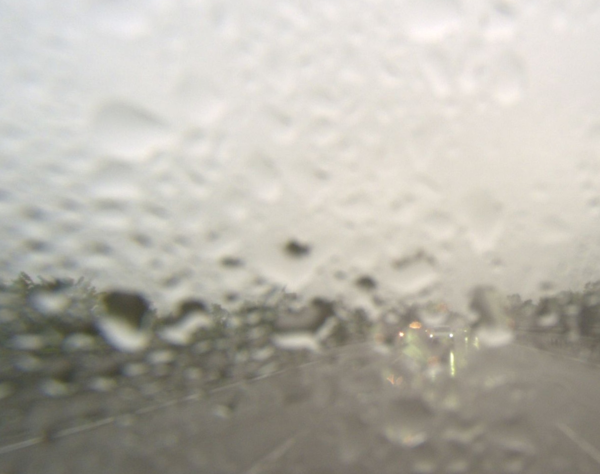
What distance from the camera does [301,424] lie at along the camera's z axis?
25.2 ft

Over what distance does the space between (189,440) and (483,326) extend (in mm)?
7702

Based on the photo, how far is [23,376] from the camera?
1270cm

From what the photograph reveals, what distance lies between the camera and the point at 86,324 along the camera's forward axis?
24.5 metres

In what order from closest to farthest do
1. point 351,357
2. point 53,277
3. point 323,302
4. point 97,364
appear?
point 323,302 → point 97,364 → point 351,357 → point 53,277

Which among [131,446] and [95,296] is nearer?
[131,446]

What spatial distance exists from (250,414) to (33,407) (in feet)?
20.2

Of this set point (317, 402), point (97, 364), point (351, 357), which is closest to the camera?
point (317, 402)

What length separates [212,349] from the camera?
20.9 metres

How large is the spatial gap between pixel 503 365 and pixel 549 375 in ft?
4.45

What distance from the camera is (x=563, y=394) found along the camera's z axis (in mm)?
8373

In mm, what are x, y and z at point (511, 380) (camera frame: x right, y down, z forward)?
(5808, 3882, 11200)

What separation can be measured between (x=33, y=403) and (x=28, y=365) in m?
0.98

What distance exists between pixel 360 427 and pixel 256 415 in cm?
242

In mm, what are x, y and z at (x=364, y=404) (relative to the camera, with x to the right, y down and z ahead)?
(1305, 3474, 9104)

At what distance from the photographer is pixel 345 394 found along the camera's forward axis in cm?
1080

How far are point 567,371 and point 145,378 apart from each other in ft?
43.7

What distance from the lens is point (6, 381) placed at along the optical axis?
1230 centimetres

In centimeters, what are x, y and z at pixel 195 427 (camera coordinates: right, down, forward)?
(-175, 333, 825)

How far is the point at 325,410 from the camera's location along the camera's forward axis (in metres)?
8.91

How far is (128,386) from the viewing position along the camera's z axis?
15.4 metres

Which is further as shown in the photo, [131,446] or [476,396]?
[476,396]

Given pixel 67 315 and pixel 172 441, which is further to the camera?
pixel 67 315
